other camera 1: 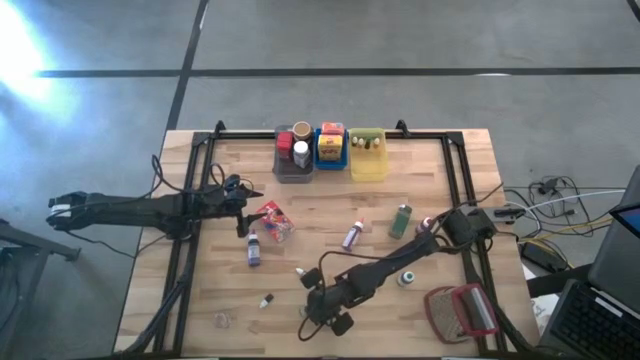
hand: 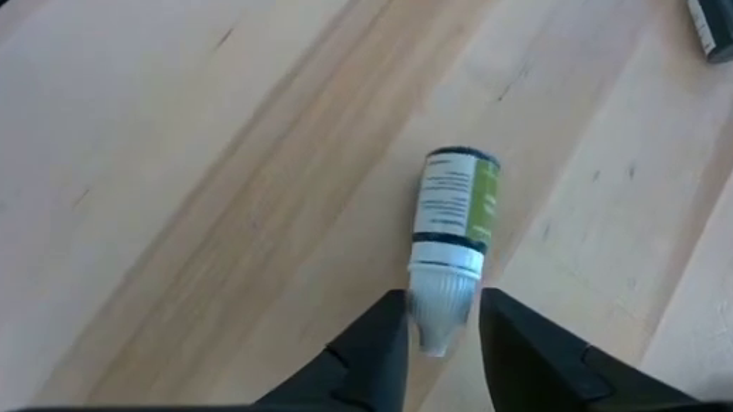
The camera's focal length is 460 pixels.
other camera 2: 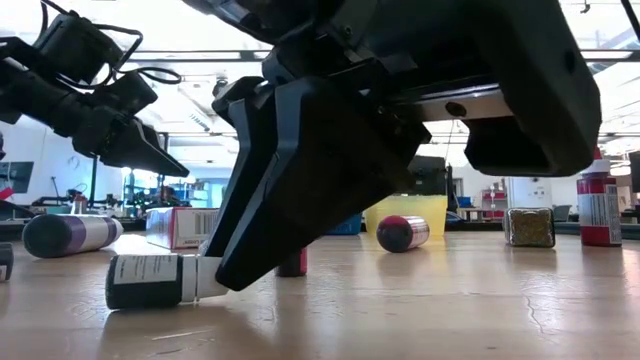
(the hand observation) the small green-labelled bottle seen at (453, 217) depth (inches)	4.1
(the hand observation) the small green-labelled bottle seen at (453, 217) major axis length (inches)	1.9
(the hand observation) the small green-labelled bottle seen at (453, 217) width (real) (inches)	0.7
